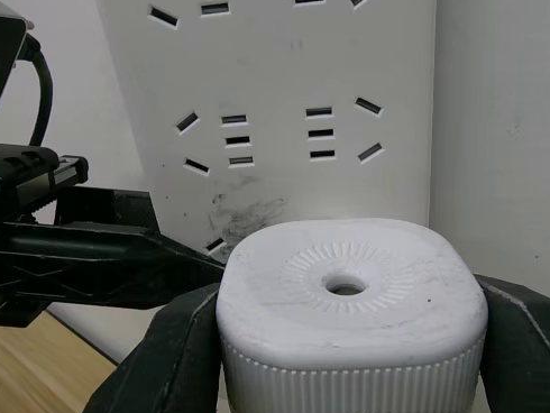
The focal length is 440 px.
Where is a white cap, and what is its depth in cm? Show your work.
Location: (351, 320)
Edge pixels: (225, 363), (480, 354)
Apparent span = √((480 - 225)² + (363 - 354)²) = 255 px
True span ≈ 4.7 cm
Distance from the camera = focal length × true span / apparent span = 440 × 4.7 / 255 = 8.1 cm
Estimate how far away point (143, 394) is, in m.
0.06
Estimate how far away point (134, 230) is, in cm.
12.8
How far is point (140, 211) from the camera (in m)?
0.17
